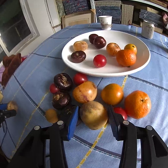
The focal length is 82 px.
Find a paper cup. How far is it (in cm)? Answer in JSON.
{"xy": [105, 22], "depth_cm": 32.9}
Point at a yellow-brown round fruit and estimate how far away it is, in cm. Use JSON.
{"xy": [93, 114], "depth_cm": 10.4}
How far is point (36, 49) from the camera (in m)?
0.356
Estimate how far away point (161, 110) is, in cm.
12.2
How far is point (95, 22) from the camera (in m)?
0.983
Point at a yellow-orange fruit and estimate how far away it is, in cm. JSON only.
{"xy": [85, 91], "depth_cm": 12.7}
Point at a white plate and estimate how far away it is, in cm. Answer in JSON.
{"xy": [140, 68], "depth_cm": 14.0}
